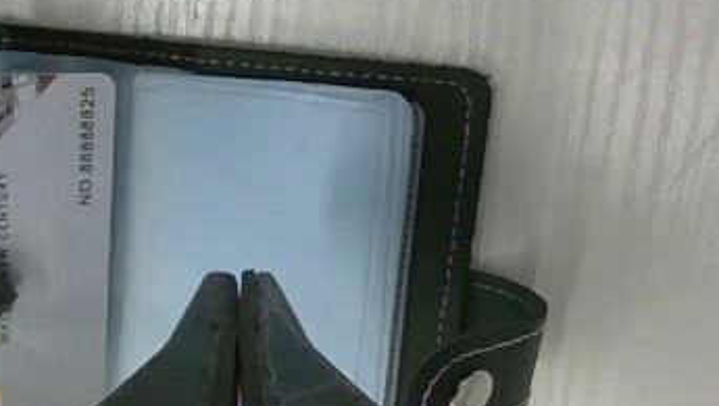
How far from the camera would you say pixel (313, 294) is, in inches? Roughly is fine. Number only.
7

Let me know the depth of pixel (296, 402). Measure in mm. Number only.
90

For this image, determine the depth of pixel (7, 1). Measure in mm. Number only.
186

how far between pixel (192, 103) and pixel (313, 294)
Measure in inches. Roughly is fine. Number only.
2

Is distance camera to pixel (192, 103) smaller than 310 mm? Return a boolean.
true

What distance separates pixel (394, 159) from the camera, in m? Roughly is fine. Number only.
0.17

